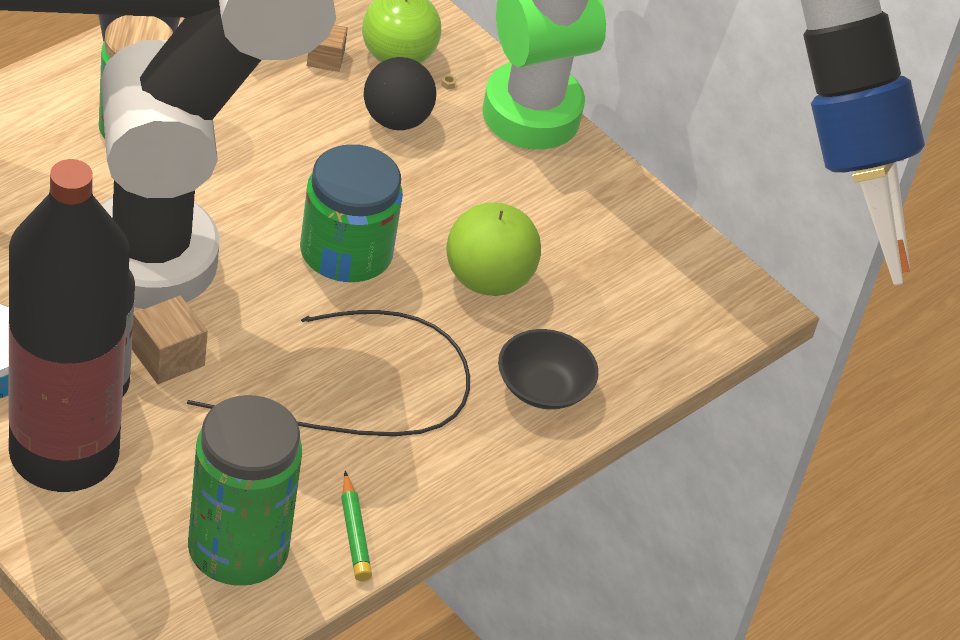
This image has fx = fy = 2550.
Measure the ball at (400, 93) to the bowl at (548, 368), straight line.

roughly 0.31 metres

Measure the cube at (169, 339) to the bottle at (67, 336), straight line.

roughly 0.20 metres

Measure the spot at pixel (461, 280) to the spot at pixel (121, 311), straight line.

roughly 0.39 metres

